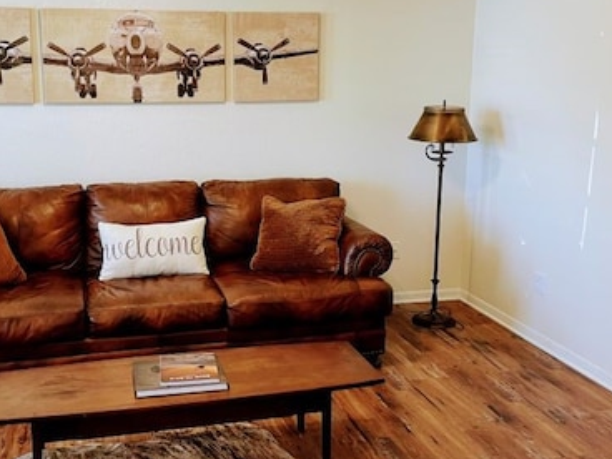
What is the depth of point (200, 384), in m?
2.73
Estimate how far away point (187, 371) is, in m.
2.85
